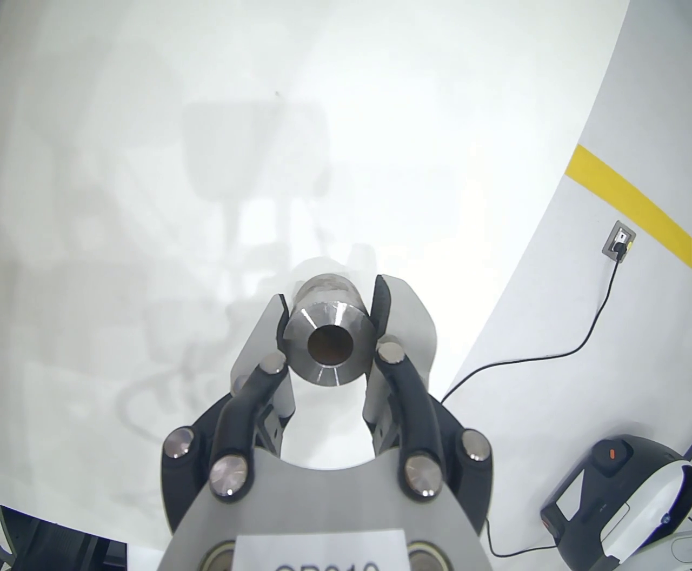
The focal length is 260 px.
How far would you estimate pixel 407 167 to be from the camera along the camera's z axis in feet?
0.450

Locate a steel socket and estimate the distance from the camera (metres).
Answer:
(327, 335), 0.101 metres

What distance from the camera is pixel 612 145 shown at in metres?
0.804

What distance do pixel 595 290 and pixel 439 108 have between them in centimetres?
114.8

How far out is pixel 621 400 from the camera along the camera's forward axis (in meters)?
1.061

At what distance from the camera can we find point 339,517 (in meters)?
0.053

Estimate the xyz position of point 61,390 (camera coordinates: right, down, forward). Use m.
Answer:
(-0.173, 0.064, 0.148)

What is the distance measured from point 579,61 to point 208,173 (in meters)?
0.216

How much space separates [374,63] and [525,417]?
3.976ft

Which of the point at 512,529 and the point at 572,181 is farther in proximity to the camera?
the point at 512,529

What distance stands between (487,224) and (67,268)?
23.5 centimetres

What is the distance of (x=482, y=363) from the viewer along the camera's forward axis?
0.860 m

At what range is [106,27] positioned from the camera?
102mm

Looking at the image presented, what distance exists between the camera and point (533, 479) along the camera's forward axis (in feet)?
3.569

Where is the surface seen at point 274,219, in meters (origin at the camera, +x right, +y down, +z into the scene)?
(-0.036, -0.034, 0.137)

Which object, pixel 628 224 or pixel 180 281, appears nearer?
pixel 180 281

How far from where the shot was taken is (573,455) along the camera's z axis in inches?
43.05

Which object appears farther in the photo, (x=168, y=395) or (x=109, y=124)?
(x=168, y=395)
